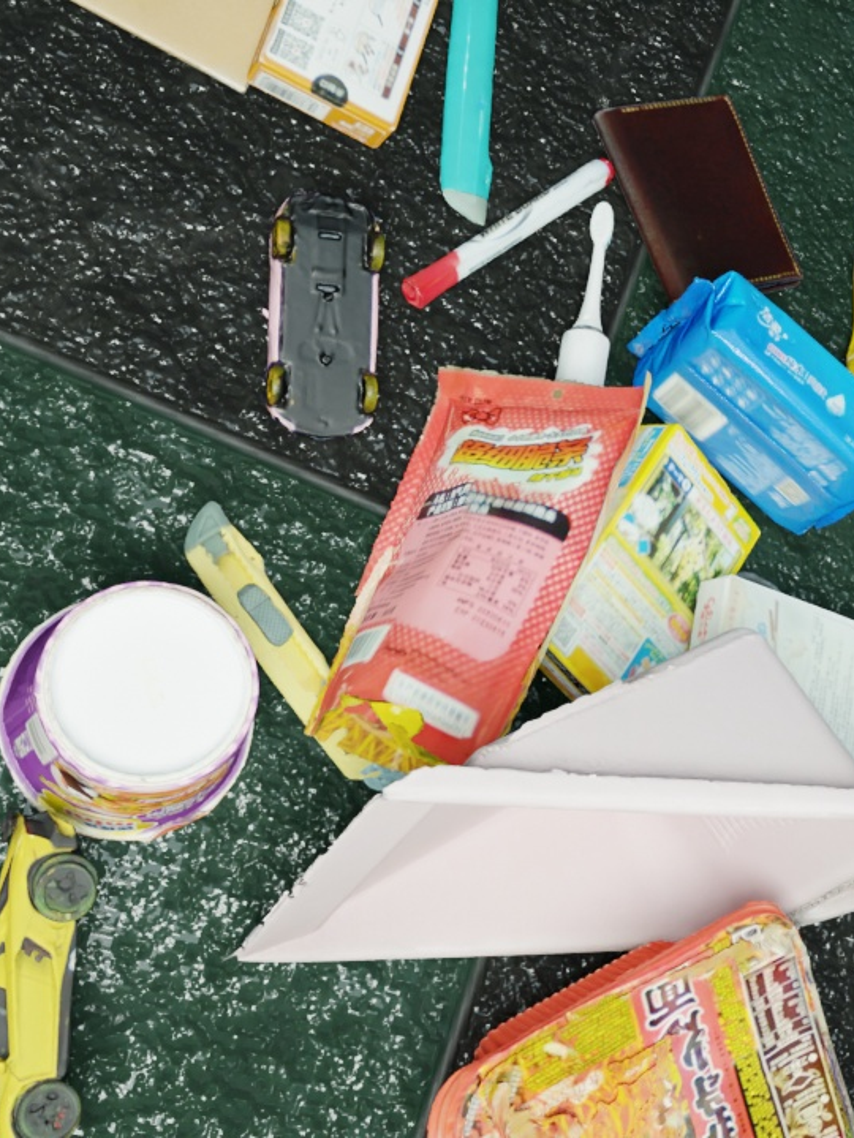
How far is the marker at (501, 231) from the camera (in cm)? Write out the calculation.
Edge pixels: (405, 298), (611, 163)
Actual span parallel to the image plane ≈ 13.2 cm
Span in pixels = √((611 - 405)² + (298 - 163)²) = 246 px
Focal length ≈ 1450 px
Distance from the camera = focal length · actual span / span in pixels = 1450 · 13.2 / 246 = 77.8 cm
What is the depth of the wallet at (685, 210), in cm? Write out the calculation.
Edge pixels: (684, 99), (761, 290)
Actual span parallel to the image plane ≈ 11.8 cm
Span in pixels = √((761 - 684)² + (290 - 99)²) = 206 px
Distance from the camera = focal length · actual span / span in pixels = 1450 · 11.8 / 206 = 83.1 cm
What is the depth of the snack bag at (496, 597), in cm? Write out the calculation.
Edge pixels: (545, 381), (393, 777)
Actual span parallel to the image plane ≈ 19.9 cm
Span in pixels = √((545 - 393)² + (777 - 381)²) = 424 px
Distance from the camera = focal length · actual span / span in pixels = 1450 · 19.9 / 424 = 68.1 cm
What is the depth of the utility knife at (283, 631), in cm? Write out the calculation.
Edge pixels: (196, 515), (377, 789)
Actual span parallel to the image plane ≈ 15.6 cm
Span in pixels = √((377 - 196)² + (789 - 515)²) = 328 px
Distance from the camera = focal length · actual span / span in pixels = 1450 · 15.6 / 328 = 69.0 cm
